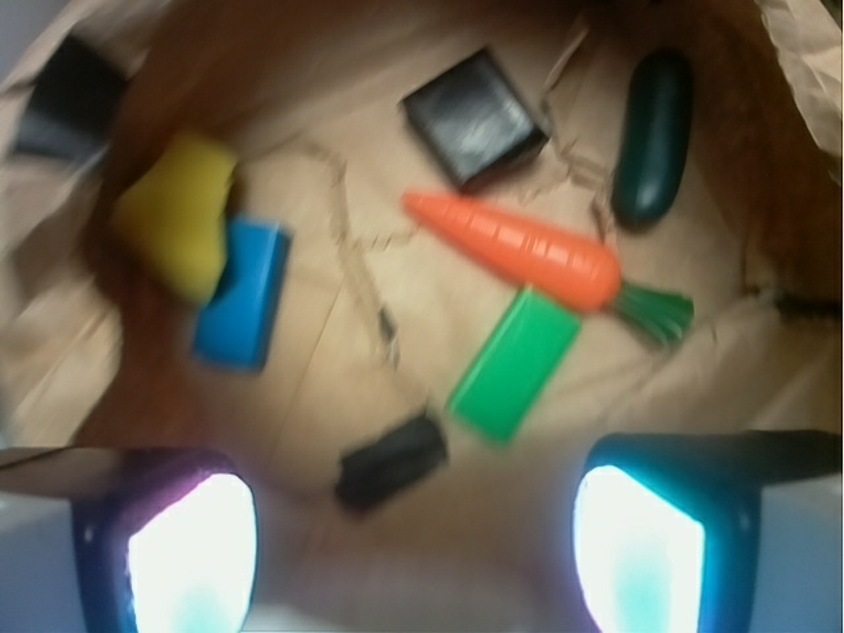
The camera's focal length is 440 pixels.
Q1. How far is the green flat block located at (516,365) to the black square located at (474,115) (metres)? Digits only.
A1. 0.108

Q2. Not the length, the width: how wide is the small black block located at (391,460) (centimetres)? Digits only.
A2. 2.6

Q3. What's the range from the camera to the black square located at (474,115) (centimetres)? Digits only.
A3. 18.1

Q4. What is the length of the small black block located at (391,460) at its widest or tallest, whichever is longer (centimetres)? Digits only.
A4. 5.8

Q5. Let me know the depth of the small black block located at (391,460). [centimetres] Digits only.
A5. 19.9

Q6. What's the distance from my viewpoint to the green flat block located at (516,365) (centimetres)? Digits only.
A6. 18.8

